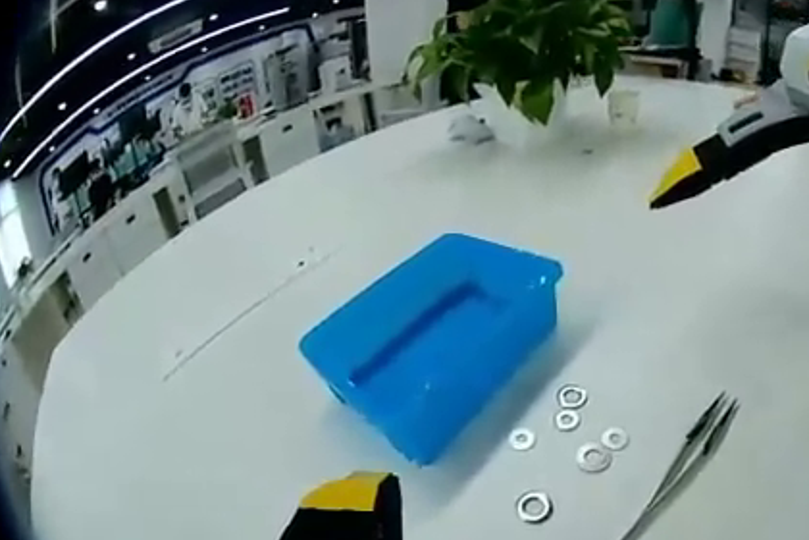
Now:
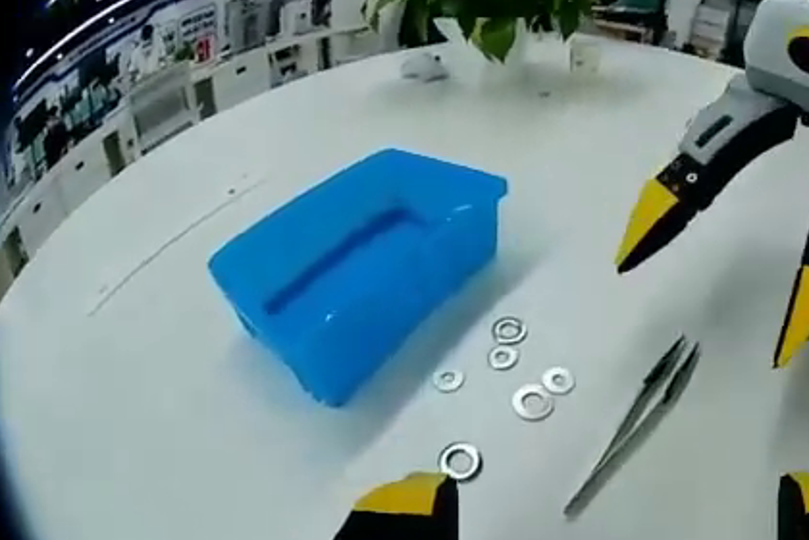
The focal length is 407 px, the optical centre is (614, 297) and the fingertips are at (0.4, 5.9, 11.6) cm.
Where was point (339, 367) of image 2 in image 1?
[429, 431]
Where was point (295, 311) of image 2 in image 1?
[383, 382]
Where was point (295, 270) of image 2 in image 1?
[377, 345]
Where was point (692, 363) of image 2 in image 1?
[730, 416]
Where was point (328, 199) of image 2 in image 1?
[403, 282]
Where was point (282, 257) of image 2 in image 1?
[365, 335]
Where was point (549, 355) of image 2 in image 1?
[607, 417]
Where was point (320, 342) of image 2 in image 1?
[411, 411]
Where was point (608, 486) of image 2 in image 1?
[657, 523]
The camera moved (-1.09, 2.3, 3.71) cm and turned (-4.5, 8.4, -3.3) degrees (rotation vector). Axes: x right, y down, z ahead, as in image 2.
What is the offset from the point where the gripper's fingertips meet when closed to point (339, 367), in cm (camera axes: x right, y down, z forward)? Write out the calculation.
Match in image 1: (429, 431)
Lens distortion: too large to triangulate
Estimated depth ≈ 15.5 cm
Right of the camera ≈ -12.7 cm
Down from the camera ≈ 3.2 cm
From the fingertips = (right, down, depth) - fingertips = (-12.7, 3.2, 15.5) - (0.4, 5.9, 11.6) = (-13.1, -2.7, 3.9) cm
Between the fingers? no
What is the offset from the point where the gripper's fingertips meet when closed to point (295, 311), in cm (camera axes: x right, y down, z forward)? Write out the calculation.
Match in image 1: (383, 382)
Lens distortion: too large to triangulate
Estimated depth ≈ 19.5 cm
Right of the camera ≈ -19.7 cm
Down from the camera ≈ 0.9 cm
From the fingertips = (right, down, depth) - fingertips = (-19.7, 0.9, 19.5) - (0.4, 5.9, 11.6) = (-20.1, -5.0, 7.9) cm
Between the fingers? no
